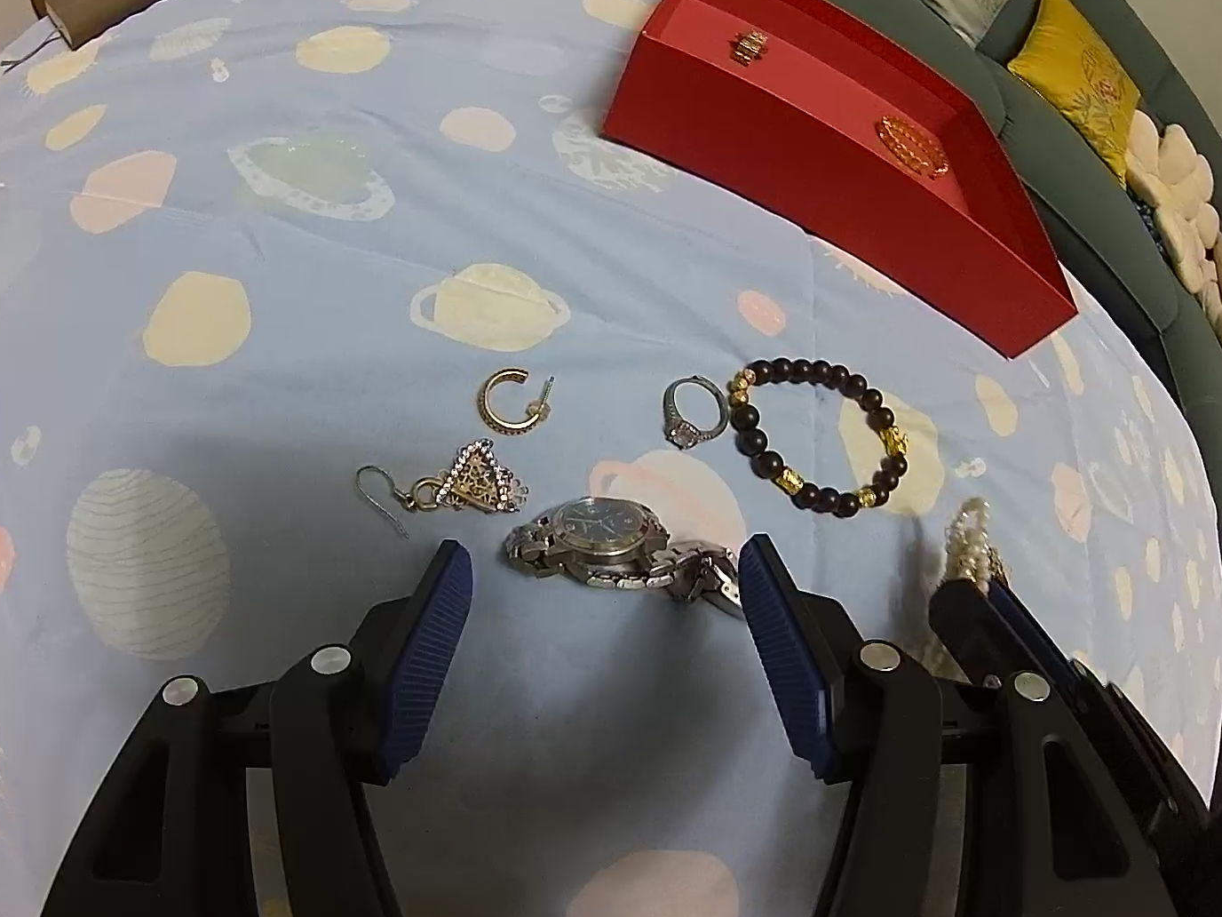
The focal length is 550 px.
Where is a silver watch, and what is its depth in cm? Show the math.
Location: (597, 540)
Endpoints: (621, 588), (638, 504)
Size in pixels = sqrt((638 - 621)**2 + (588 - 504)**2) = 86 px
Actual size ~ 2.1 cm
Distance = focal length * actual size / size in pixels = 550 * 2.1 / 86 = 13.4 cm
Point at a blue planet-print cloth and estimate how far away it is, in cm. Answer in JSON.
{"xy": [222, 256], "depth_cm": 12.9}
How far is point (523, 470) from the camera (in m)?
0.134
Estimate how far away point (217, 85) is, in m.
0.156
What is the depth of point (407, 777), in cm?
9.5
